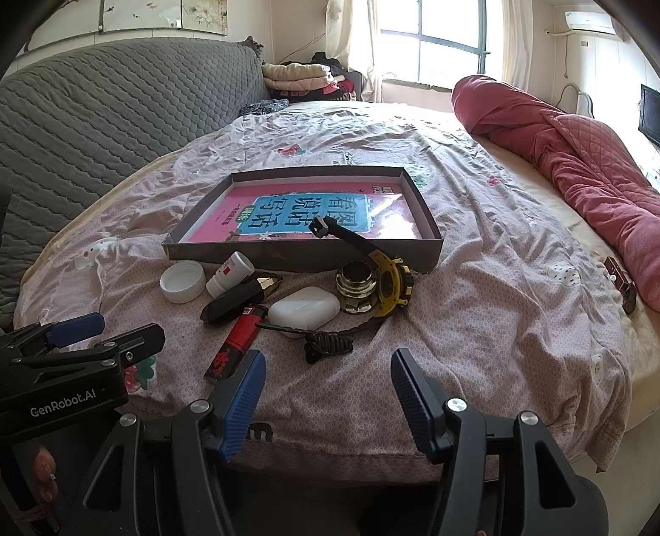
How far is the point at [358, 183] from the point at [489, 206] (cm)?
approx. 22.9 cm

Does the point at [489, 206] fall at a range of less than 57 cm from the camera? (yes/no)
yes

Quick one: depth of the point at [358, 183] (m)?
approx. 0.420 m

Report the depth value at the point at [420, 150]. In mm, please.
approx. 601 mm

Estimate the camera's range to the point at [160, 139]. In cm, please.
approx. 73.5 cm

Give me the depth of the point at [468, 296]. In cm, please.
approx. 22.0 cm

